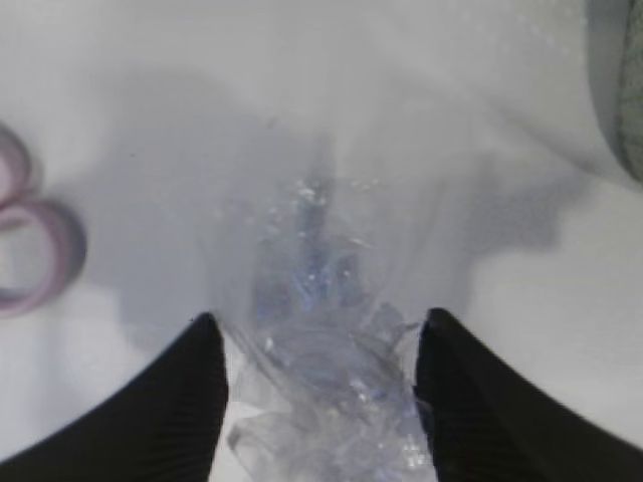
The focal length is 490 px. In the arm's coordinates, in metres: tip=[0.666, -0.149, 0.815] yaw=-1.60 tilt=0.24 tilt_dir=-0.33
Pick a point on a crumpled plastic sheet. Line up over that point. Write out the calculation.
Crumpled plastic sheet: pixel (322, 372)
Going straight down, the gripper lands at: (314, 304)
Error right in the image ≈ 0.000 m
Error up in the image ≈ -0.016 m
Image right, in the arm's axes = (cos(yaw), sin(yaw)) = (cos(-1.60), sin(-1.60)) = (-0.029, -1.000)
Image up, in the arm's axes = (-sin(yaw), cos(yaw)) = (1.000, -0.029)
Move = error right * image right + error up * image up = 0.000 * (-0.029, -1.000) + (-0.016) * (1.000, -0.029) = (-0.016, 0.000) m
New position = tip + move = (0.666, -0.149) + (-0.016, 0.000) = (0.650, -0.149) m
Length of the move = sqrt((-0.016)^2 + 0.000^2) = 0.016 m
Lined up before moving (within 0.02 m)? 0.016 < 0.02, so yes
